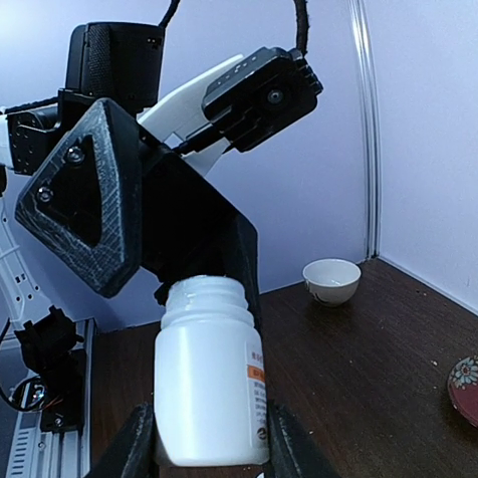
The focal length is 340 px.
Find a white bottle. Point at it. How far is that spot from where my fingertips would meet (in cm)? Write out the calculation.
Where the fingertips would meet: at (211, 420), depth ≈ 9.2 cm
White bottle: at (208, 364), depth ≈ 8.4 cm
Forward = object depth - fingertip depth = 8.4 - 9.2 = -0.8 cm
Right of the fingertips ≈ -0.1 cm
Down from the fingertips ≈ -2.2 cm
Total distance = √(forward² + right² + down²) = √((-0.8)² + (-0.1)² + (-2.2)²) = 2.3 cm
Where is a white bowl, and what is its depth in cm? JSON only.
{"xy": [339, 285], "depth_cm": 58.6}
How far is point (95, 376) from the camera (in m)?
0.538
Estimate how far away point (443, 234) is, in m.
0.598
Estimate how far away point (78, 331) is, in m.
0.673
